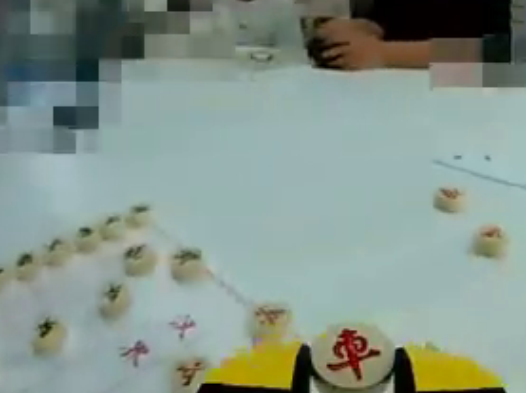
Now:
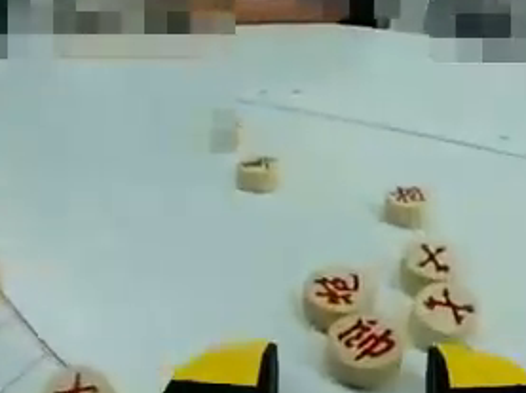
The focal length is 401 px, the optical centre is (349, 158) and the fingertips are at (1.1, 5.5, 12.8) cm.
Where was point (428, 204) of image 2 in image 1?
out of view
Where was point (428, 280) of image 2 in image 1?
out of view
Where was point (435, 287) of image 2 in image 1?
out of view
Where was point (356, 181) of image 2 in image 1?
out of view
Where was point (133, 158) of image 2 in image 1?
[371, 216]
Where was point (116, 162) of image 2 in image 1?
[356, 219]
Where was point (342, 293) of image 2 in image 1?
out of view
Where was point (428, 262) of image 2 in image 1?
out of view
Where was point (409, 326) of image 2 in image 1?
out of view
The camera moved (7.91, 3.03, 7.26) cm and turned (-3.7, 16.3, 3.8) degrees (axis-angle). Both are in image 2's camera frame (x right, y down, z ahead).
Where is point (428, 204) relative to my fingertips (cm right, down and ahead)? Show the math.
Same point in image 1: out of view, so can't triangulate
Depth ≈ 20.7 cm
Right of the camera = (x − centre x) × depth / focal length = (428 − 349) × 20.7 / 401 = 4.1 cm
Down from the camera = (y − centre y) × depth / focal length = (204 − 158) × 20.7 / 401 = 2.4 cm
Offset = (right, down, depth) − fingertips = (4.1, 2.4, 20.7) − (1.1, 5.5, 12.8) = (3.0, -3.1, 7.9) cm
Between the fingers? no
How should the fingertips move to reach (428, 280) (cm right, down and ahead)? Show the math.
Same point in image 1: out of view, so can't triangulate
Depth ≈ 15.1 cm
Right of the camera ≈ 3.1 cm
Down from the camera ≈ 4.8 cm
Offset = (right, down, depth) − fingertips = (3.1, 4.8, 15.1) − (1.1, 5.5, 12.8) = (2.0, -0.7, 2.3) cm
Between the fingers? no
